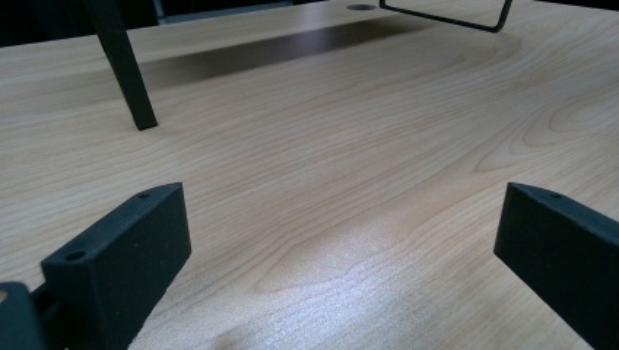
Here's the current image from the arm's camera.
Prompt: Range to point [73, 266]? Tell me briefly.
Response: 5.4 cm or so.

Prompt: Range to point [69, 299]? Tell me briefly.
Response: I'd say 5.6 cm.

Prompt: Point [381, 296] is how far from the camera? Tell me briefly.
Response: 15.3 cm.

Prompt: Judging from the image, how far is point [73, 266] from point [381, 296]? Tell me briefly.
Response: 13.2 cm

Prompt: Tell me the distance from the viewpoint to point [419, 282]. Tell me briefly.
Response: About 15.9 cm.

